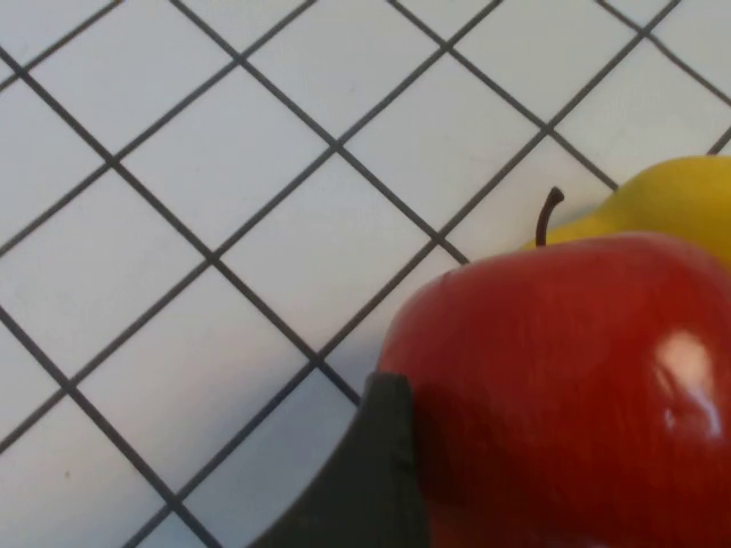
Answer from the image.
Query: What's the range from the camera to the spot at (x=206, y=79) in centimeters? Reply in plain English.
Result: The distance between the lens and the spot at (x=206, y=79) is 20.9 cm.
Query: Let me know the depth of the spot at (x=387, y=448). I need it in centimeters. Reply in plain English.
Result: The spot at (x=387, y=448) appears at a camera distance of 8.9 cm.
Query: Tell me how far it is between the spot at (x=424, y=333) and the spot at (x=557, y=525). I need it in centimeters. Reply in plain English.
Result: From the spot at (x=424, y=333) to the spot at (x=557, y=525) it is 3.6 cm.
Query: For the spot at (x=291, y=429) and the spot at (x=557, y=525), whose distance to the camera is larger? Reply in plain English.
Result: Between the spot at (x=291, y=429) and the spot at (x=557, y=525), the more distant from the lens is the spot at (x=291, y=429).
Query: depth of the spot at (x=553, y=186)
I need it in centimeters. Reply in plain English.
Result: The range from the camera to the spot at (x=553, y=186) is 20.3 cm.
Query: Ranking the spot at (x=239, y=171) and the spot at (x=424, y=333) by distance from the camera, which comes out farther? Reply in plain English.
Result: Comparing how far the spot at (x=239, y=171) and the spot at (x=424, y=333) are from the camera, the farther is the spot at (x=239, y=171).
